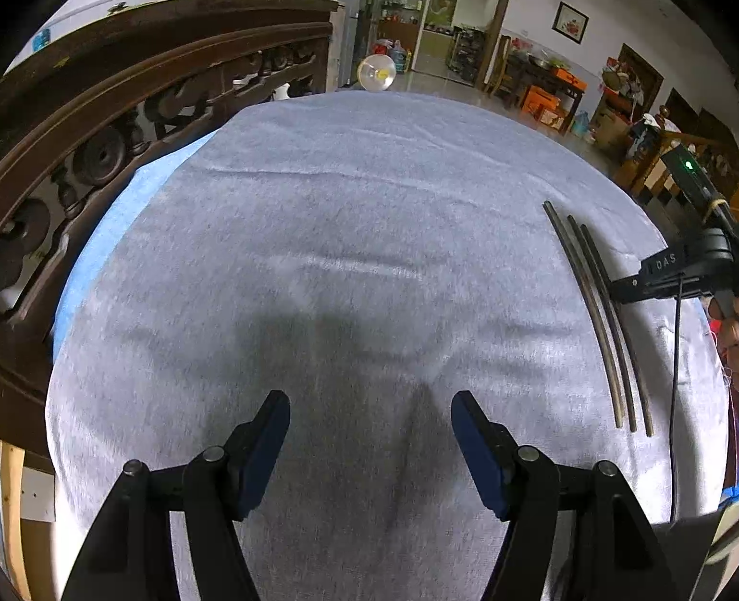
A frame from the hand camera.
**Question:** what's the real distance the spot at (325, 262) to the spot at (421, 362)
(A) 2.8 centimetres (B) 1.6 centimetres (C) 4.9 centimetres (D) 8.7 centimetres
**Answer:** D

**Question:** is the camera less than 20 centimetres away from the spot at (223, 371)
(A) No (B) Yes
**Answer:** B

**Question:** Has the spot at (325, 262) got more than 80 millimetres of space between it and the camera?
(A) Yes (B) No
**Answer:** A

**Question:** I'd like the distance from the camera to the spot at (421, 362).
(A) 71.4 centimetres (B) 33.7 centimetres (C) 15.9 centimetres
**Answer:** C

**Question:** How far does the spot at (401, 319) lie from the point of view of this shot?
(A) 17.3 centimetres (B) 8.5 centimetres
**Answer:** A

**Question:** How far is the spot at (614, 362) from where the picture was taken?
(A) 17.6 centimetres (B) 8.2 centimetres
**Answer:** A

